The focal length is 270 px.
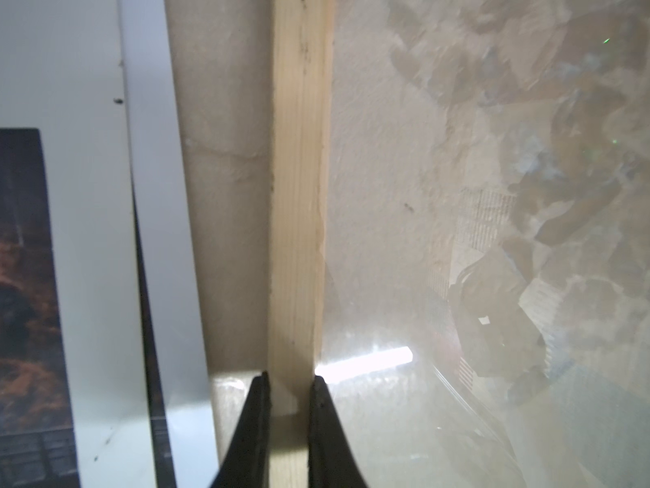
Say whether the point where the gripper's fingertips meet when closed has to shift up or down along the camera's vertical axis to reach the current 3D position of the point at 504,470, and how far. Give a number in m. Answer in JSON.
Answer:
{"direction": "down", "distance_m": 0.047}

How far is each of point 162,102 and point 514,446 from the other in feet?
0.636

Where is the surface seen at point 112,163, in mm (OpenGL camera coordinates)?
(-67, 24, -76)

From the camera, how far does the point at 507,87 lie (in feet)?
0.354

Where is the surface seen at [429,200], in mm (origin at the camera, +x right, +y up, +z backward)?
(38, 16, -108)

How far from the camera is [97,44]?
0.233ft

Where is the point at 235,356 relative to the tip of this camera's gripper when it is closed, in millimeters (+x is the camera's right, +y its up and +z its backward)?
(-19, 10, -4)

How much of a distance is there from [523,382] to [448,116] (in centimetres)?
11.1

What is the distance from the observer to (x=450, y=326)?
120 millimetres

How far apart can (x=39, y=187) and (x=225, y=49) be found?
7.1 centimetres

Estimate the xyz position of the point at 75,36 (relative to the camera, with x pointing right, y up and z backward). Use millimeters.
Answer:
(-73, 57, -69)

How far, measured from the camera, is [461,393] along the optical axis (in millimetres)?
127

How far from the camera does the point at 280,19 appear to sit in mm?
78

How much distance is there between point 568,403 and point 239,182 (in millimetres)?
169

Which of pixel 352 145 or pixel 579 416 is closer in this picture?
pixel 352 145

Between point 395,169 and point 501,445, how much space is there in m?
0.125

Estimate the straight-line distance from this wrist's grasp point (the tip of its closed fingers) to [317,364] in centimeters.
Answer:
1.7

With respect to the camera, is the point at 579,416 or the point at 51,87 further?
the point at 579,416

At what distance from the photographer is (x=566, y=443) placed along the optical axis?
0.145m

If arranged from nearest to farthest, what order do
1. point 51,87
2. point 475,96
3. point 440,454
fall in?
1. point 51,87
2. point 475,96
3. point 440,454

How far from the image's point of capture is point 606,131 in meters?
0.120

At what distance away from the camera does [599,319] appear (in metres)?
0.136

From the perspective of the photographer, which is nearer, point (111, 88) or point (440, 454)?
point (111, 88)

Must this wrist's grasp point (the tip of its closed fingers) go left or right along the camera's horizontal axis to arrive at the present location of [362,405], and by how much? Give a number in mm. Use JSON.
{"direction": "right", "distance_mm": 29}

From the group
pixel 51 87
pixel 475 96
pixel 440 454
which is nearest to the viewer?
pixel 51 87

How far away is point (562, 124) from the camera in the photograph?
116mm

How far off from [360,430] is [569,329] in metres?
0.098
